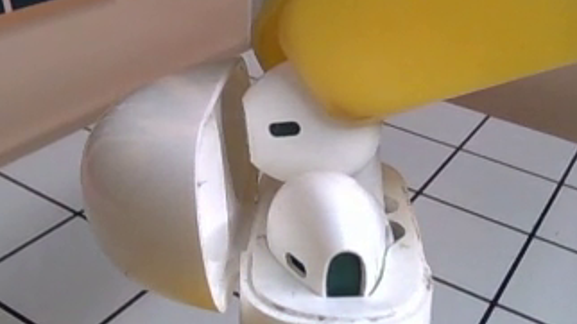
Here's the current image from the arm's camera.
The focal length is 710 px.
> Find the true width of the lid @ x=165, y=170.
0.019 metres.
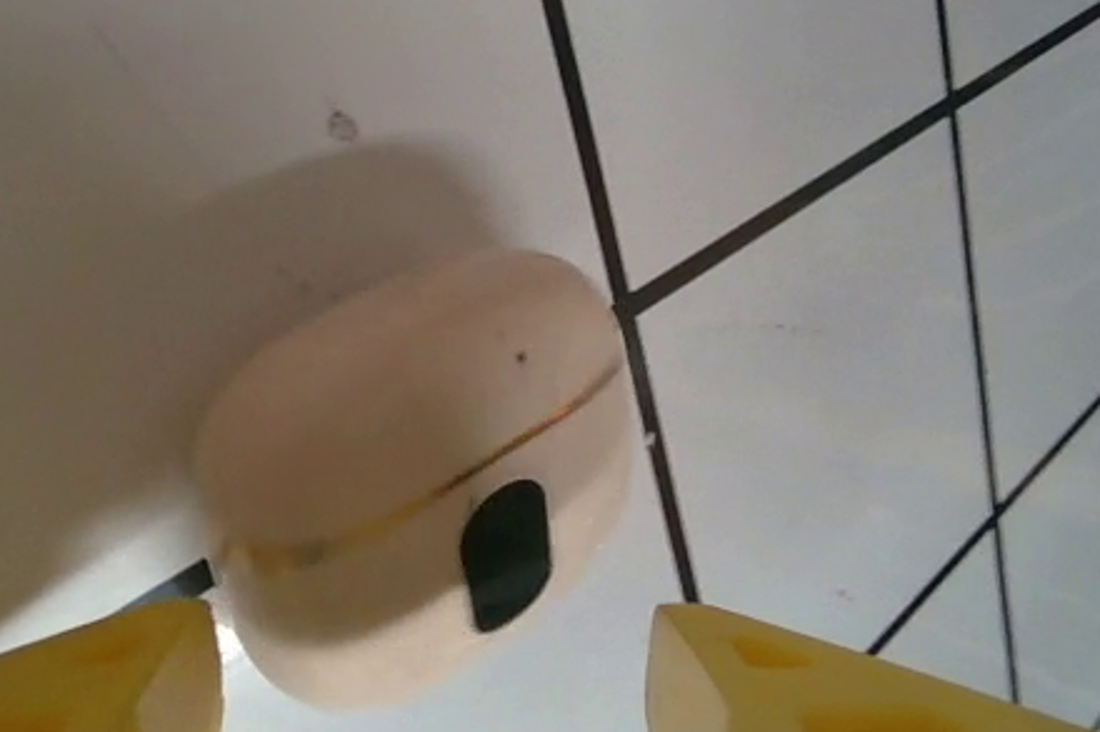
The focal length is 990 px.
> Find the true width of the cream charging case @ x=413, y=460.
0.051 metres.
